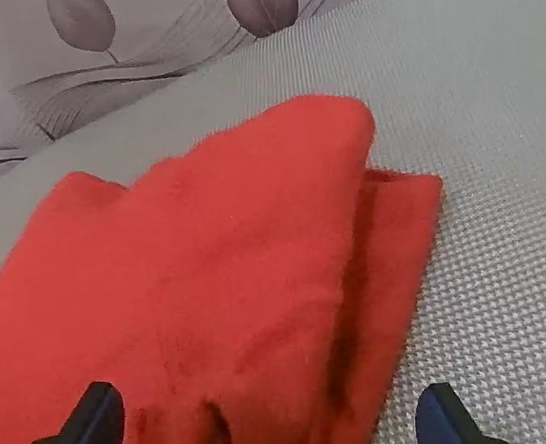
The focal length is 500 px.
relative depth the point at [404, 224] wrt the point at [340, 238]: 3 centimeters
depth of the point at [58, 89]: 45 centimeters
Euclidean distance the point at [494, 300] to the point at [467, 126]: 10 centimeters
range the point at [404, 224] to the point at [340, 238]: 4 centimeters
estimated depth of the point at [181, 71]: 45 centimeters
